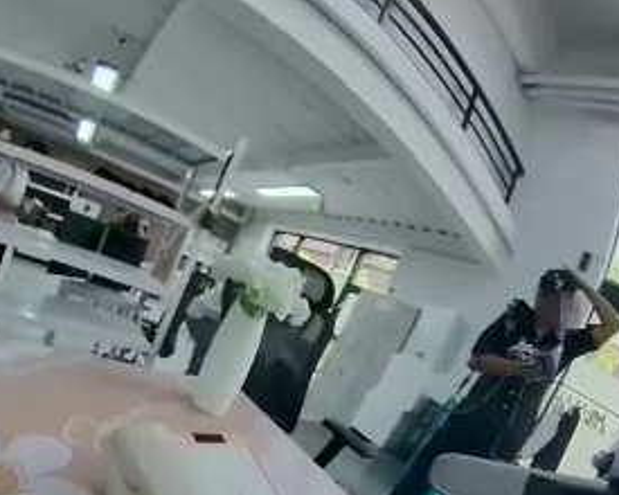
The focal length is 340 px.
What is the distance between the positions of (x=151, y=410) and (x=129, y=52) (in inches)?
140.88

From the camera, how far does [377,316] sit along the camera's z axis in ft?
13.859

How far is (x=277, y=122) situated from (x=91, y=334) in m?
2.808

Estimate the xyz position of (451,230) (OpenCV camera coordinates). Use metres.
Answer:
(1.732, -0.253, 4.437)

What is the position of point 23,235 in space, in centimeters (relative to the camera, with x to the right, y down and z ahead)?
(-145.9, -17.0, 142.9)

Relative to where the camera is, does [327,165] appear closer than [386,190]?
Yes

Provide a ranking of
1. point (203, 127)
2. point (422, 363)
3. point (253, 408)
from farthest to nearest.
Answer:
point (203, 127), point (422, 363), point (253, 408)

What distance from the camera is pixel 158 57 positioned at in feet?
9.479

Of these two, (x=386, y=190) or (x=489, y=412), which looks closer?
(x=489, y=412)

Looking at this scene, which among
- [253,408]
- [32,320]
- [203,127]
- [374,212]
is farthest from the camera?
[374,212]

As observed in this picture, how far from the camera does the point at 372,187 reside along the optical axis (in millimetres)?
4282

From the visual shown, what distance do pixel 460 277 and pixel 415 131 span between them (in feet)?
6.860

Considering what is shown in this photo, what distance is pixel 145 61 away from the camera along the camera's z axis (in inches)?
107.74

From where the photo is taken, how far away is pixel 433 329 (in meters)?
3.751

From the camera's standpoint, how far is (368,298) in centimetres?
443.8

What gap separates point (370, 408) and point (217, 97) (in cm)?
364.5

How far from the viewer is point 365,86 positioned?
7.713 feet

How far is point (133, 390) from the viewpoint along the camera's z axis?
0.429m

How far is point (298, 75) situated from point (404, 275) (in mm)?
2786

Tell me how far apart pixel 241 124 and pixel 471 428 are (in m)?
3.563

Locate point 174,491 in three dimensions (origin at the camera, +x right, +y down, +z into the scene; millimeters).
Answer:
(-75, 146, 158)

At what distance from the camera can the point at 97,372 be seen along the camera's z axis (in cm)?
42.3

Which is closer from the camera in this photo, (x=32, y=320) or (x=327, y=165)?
(x=32, y=320)
